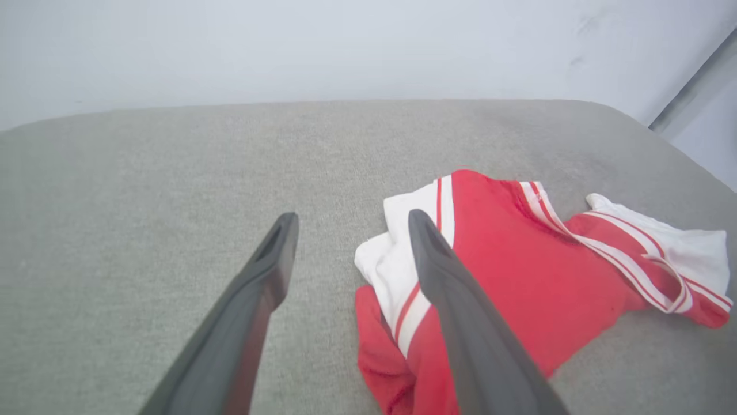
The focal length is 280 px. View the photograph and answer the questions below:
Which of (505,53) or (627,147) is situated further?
(505,53)

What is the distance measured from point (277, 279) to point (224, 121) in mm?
364

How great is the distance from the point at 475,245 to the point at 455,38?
54.7 centimetres

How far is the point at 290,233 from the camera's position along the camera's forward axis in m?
0.092

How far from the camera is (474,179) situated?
0.804ft

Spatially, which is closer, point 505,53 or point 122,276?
point 122,276

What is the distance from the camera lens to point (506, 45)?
62.4cm

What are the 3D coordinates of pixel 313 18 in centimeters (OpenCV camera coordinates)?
(-9.7, -33.1, 50.7)

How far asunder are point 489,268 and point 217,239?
22.1cm

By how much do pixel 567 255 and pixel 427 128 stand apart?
0.245 metres

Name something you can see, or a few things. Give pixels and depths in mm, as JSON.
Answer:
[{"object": "garment", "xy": [518, 270], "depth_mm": 197}]

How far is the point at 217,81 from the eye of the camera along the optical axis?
1.795ft

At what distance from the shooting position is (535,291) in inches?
7.36

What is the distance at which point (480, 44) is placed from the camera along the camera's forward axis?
0.611 meters

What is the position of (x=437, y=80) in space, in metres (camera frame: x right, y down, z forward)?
(0.167, -0.277, 0.652)

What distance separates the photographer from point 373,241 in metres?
0.231

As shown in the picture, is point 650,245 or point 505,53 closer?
point 650,245

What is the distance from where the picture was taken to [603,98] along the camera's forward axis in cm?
80.1
